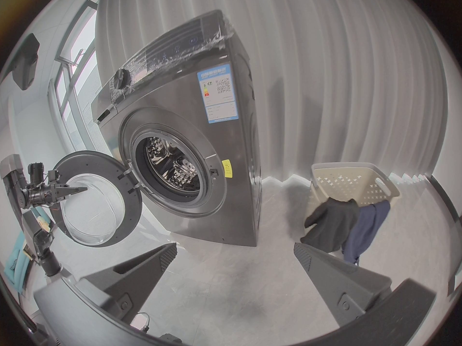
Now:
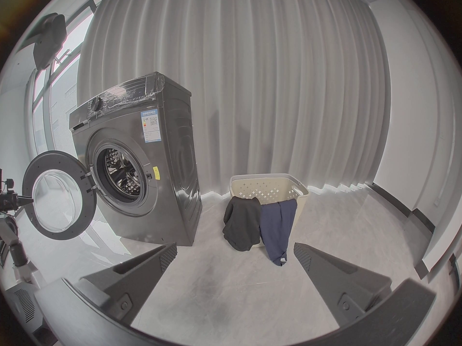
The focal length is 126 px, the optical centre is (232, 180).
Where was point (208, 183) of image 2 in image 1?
[267, 166]
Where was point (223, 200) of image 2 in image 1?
[284, 188]
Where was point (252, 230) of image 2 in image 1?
[340, 237]
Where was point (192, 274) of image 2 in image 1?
[259, 280]
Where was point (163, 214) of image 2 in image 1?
[230, 216]
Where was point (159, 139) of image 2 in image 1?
[235, 116]
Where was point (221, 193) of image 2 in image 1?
[281, 180]
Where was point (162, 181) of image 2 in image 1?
[235, 177]
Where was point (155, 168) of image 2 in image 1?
[225, 162]
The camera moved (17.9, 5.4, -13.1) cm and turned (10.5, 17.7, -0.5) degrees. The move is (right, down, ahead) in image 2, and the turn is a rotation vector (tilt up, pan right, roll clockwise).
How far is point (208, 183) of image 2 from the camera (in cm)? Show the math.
Same point in image 1: (267, 166)
Lens distortion: small
With the camera's turn undone = (267, 166) rotated by (-10.5, -17.7, 0.5) degrees = (227, 190)
Disparity in x = 227 - 208 = 19 px
Pixels from centre = 227 - 232 = -5 px
Depth = (focal length * move right - pixels from centre * move ahead) / disparity = (126 * 17.9 - (-5) * (-13.1)) / 19 = (2255.4 - 65.5) / 19 = 2189.9 / 19 = 115.3 cm
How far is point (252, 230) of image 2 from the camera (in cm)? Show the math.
Same point in image 1: (340, 237)
Lens distortion: too large to triangulate
Estimated depth ~ 51.6 cm
